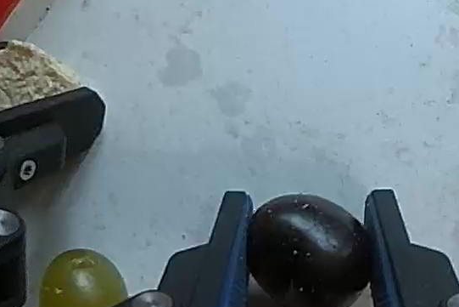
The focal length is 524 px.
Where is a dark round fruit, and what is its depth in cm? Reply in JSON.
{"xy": [308, 255], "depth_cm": 10.2}
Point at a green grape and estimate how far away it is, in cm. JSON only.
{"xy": [80, 291], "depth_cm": 10.5}
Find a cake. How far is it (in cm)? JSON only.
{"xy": [24, 74], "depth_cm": 13.2}
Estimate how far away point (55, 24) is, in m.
0.165
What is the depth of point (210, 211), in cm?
13.2
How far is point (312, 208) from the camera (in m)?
0.110
